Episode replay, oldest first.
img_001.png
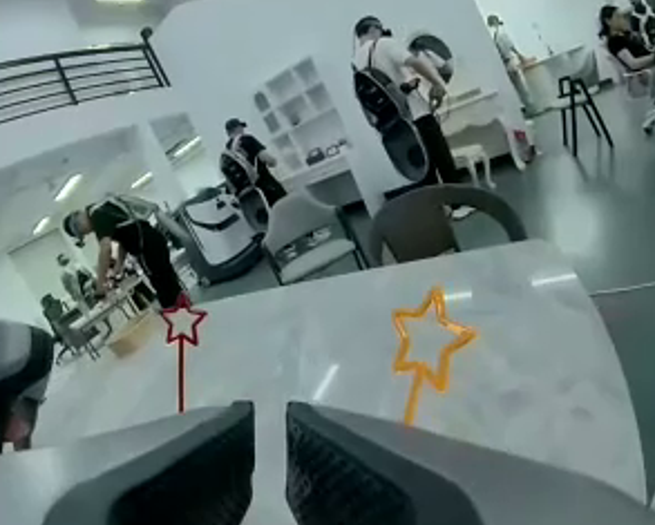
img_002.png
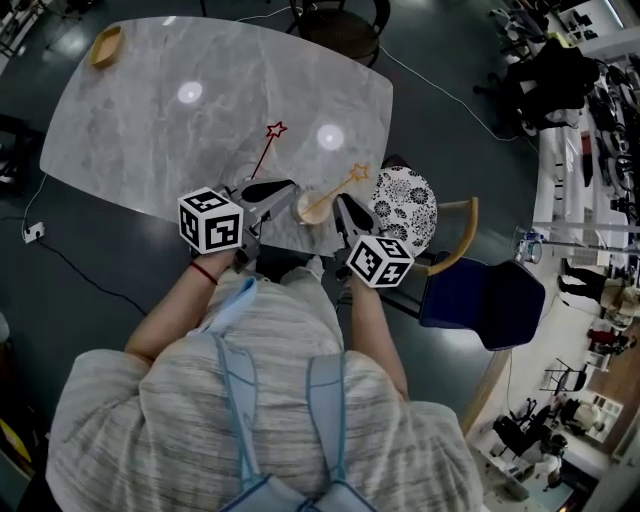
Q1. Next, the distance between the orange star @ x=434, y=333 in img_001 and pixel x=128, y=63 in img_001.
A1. Best guess: 17.6 ft.

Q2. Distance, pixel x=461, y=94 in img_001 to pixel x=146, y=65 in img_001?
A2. Approximately 14.1 ft.

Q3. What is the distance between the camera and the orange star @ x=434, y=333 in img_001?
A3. Depth: 1.4 ft.

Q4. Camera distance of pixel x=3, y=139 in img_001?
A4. I'd estimate 7.9 ft.

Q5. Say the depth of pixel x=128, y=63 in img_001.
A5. Maybe 12.5 ft.

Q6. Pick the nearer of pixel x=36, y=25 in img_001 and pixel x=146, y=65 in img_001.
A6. Pixel x=36, y=25 in img_001, by the look of it.

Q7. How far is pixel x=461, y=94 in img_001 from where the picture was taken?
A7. Its depth is about 9.8 ft.

